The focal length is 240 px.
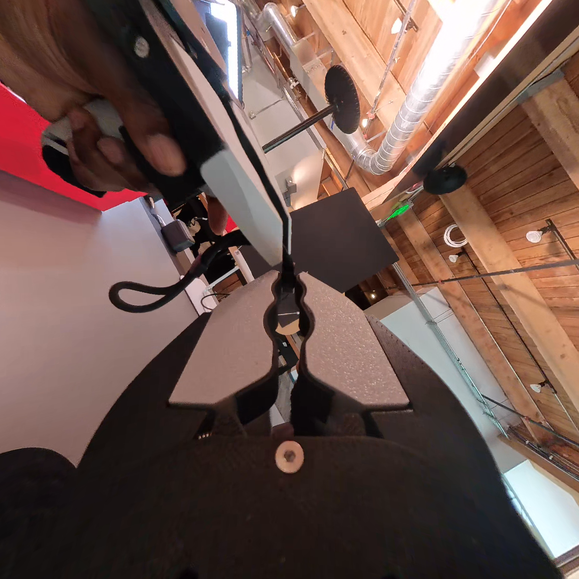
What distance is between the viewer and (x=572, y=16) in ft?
3.767

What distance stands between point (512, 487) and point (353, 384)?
6.287 metres

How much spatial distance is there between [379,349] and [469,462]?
34 millimetres

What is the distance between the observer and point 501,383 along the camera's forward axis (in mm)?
4094

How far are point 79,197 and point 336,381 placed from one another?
51.5cm

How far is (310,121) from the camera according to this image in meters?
1.673

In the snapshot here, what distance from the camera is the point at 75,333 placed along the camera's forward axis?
27.7 centimetres

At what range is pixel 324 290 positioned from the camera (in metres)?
0.110

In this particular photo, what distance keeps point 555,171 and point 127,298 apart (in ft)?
10.872

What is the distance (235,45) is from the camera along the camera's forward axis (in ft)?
2.324

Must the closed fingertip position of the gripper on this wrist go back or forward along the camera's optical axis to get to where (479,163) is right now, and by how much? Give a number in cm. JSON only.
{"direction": "forward", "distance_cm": 258.5}

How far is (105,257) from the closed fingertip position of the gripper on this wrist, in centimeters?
39.4

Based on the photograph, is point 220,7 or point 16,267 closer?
point 16,267

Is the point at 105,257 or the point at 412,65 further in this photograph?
the point at 412,65

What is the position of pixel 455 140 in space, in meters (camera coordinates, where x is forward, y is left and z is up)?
(2.051, -1.404, 1.261)

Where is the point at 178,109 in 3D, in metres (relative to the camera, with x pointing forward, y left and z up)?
(0.088, 0.040, 0.065)

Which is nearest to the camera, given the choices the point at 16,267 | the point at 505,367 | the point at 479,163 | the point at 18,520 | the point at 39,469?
the point at 18,520

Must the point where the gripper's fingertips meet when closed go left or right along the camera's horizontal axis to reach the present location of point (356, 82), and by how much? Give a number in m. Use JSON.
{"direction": "right", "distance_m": 0.886}

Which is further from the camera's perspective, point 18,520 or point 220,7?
point 220,7

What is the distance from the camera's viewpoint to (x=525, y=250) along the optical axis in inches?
109.65

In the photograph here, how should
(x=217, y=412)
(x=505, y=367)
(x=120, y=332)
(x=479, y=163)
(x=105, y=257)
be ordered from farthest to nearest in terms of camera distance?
1. (x=505, y=367)
2. (x=479, y=163)
3. (x=105, y=257)
4. (x=120, y=332)
5. (x=217, y=412)

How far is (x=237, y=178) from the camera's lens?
10.0 cm

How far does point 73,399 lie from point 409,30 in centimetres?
405.7

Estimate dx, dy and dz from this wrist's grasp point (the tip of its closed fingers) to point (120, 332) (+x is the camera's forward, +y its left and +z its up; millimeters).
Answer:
(197, 237, -68)

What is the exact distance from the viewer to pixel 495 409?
4.602 meters

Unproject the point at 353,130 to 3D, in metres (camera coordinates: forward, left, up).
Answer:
(1.734, -0.458, 1.134)

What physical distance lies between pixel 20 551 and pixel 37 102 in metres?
0.255
